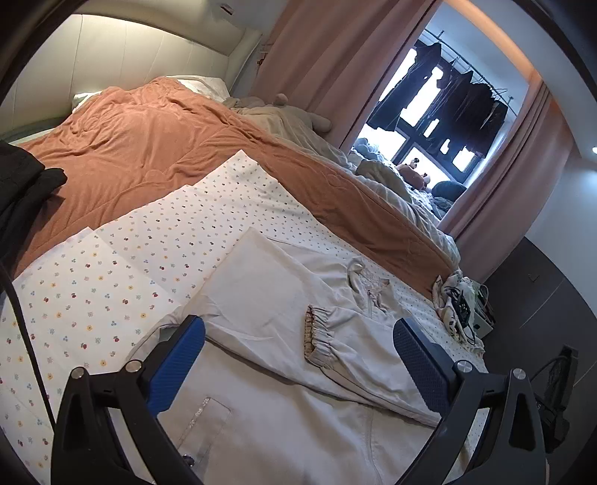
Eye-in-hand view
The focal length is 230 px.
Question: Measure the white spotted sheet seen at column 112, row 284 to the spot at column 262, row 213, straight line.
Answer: Around 39.9 cm

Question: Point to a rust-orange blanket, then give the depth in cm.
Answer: column 149, row 149, 44.4 cm

